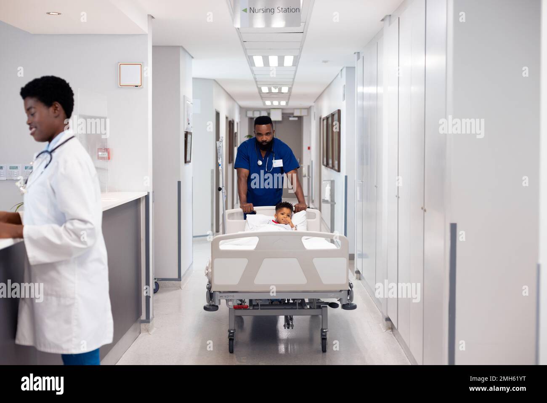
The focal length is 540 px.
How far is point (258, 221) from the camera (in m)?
4.746
